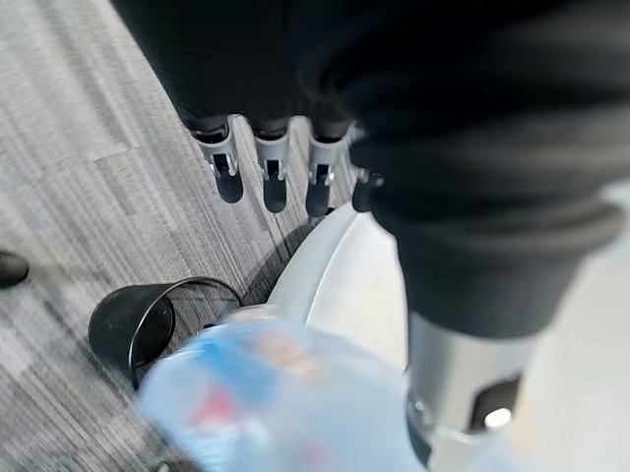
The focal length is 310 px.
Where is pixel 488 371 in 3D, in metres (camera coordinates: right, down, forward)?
(0.037, 0.026, 0.068)

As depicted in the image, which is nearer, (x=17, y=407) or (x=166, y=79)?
(x=166, y=79)

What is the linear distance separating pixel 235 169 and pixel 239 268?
2.274 ft

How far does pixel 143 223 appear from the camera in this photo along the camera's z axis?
636 millimetres

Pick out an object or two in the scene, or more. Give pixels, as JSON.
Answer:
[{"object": "small black bin", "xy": [149, 324]}]

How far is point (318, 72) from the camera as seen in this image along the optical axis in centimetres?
6.2

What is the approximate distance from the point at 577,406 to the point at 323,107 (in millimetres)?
1181

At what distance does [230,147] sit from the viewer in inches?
5.93

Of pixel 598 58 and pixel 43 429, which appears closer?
pixel 598 58

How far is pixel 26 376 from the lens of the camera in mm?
496

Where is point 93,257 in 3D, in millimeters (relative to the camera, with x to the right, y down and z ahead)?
(-420, 7, 569)

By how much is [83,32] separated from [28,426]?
68.3 cm

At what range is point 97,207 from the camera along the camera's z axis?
0.57m

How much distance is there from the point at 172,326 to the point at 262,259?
308mm

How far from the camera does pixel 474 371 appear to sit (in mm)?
68

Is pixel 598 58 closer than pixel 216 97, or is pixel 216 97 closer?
pixel 598 58

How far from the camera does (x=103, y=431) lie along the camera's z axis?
22.99 inches

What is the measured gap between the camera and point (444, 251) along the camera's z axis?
5.9 centimetres
